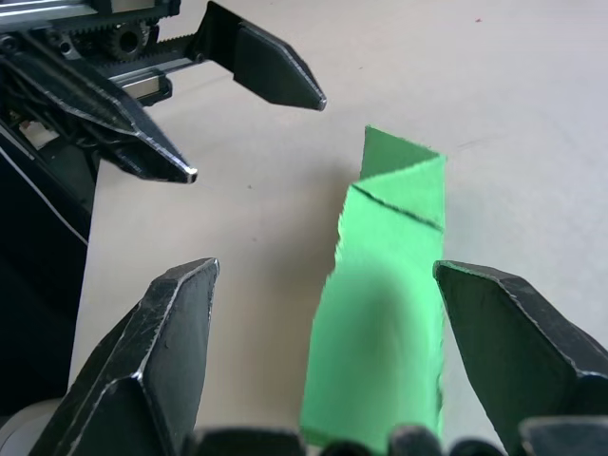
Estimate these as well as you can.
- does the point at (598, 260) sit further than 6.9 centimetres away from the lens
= yes
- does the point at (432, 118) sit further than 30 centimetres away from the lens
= no
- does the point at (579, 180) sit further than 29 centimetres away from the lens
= no
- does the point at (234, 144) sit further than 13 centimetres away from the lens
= yes
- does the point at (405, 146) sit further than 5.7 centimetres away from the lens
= yes
